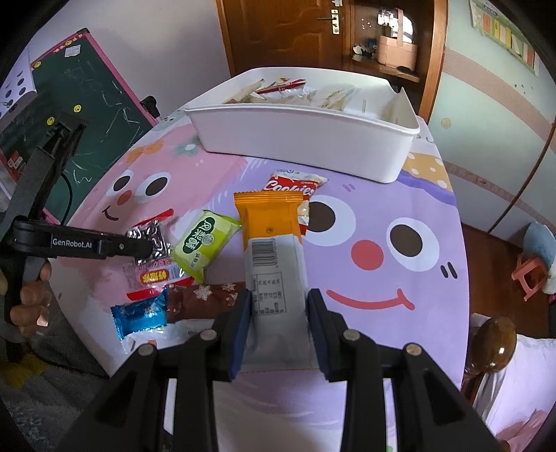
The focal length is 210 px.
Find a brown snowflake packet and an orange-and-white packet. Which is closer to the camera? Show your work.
Brown snowflake packet: at (203, 300), depth ≈ 16.4 cm
Orange-and-white packet: at (278, 339), depth ≈ 10.1 cm
Compare the depths: 10.1 < 16.4
Closer to the camera: orange-and-white packet
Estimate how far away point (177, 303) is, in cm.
16.1
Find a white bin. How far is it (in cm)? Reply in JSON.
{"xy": [369, 146], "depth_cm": 20.2}
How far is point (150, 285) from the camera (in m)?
0.179
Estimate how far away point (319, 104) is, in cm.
28.4
